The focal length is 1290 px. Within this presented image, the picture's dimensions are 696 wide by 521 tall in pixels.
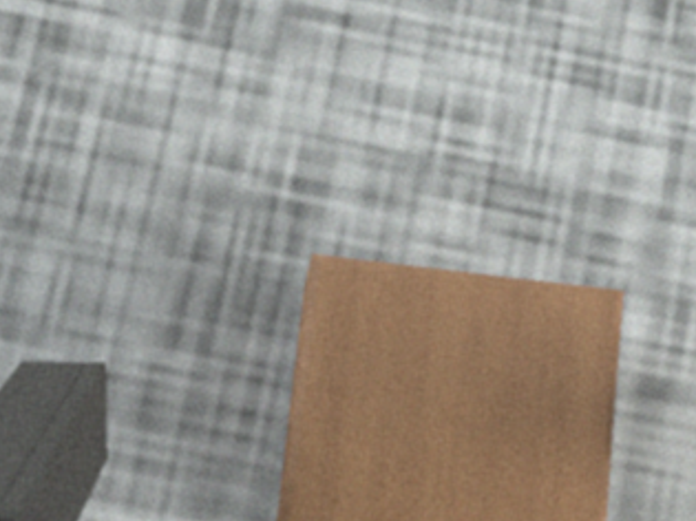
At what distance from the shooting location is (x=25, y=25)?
0.21m

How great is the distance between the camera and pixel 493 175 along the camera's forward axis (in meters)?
0.21

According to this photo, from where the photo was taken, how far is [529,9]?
0.689 ft

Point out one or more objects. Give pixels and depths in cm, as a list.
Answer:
- block [449,438]: 15.1 cm

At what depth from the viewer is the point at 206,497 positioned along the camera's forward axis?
0.656 feet

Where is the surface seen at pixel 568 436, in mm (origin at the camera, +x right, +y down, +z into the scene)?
(26, 20, 152)

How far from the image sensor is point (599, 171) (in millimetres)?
208

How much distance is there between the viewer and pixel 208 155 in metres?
0.20

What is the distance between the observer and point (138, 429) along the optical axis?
200 millimetres

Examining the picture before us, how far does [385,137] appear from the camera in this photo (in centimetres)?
20.7
